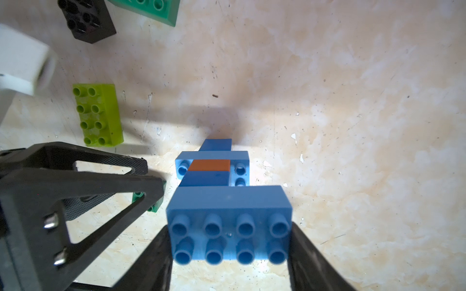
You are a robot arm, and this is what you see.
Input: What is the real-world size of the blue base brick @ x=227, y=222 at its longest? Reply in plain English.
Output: About 5.9cm, I think.
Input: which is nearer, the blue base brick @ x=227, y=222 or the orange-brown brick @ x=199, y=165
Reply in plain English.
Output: The blue base brick, by the look of it.
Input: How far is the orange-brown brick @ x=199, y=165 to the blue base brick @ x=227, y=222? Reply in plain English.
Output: Straight line: 5.4cm.
